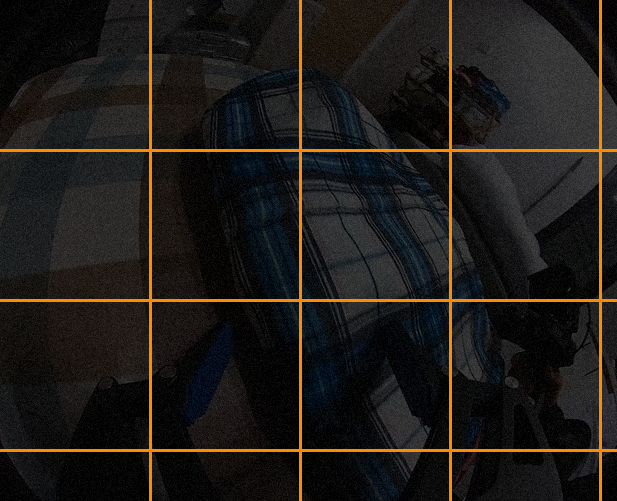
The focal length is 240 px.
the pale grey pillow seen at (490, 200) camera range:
250mm.
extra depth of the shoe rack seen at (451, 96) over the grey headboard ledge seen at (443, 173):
428mm.
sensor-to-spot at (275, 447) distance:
80mm.
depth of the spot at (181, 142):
133mm.
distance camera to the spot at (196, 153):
135mm.
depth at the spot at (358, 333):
85mm.
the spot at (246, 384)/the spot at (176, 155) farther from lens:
The spot at (176, 155).
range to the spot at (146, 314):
80mm.
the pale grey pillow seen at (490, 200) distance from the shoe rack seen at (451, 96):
913mm.
